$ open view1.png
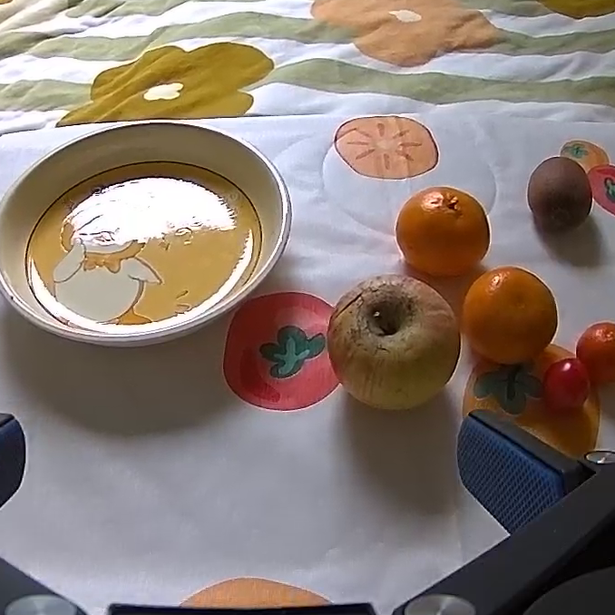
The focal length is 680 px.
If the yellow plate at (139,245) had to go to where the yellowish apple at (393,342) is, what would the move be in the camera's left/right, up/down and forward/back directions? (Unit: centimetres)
right: 14.7, down: 5.3, back: 11.7

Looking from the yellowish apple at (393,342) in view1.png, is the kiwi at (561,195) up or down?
up

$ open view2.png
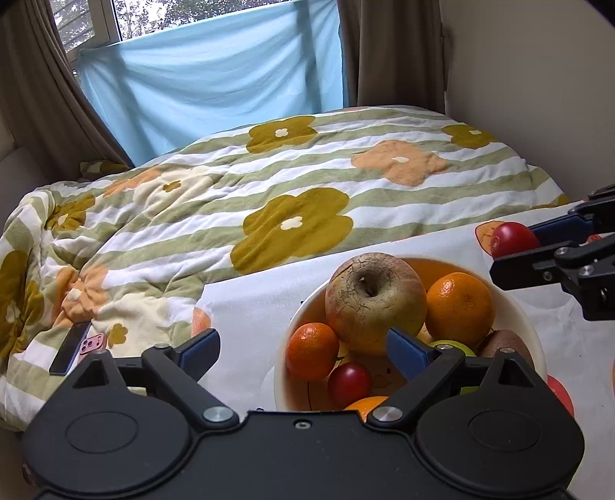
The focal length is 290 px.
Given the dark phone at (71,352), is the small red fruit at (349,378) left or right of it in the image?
right

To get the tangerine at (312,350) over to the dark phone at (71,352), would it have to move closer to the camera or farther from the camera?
farther

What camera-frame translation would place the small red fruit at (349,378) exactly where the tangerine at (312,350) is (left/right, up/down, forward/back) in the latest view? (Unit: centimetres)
left: 2.3, up: 1.8, forward: 0.4

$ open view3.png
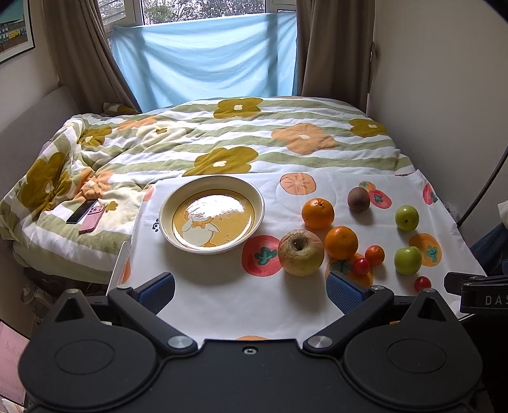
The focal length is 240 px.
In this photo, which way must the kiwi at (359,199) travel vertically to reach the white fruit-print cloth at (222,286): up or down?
down

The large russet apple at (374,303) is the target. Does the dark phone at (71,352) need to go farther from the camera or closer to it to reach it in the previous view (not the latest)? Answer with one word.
closer

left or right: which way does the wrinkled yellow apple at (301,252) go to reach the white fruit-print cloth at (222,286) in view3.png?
left

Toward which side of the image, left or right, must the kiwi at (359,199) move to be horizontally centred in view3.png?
left

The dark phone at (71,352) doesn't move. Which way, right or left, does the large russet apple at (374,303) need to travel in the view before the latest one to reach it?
left

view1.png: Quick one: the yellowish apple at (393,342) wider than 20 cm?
no

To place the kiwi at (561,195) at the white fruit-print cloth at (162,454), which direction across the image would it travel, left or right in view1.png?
left

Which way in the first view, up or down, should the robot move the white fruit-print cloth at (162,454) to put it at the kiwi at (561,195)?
up

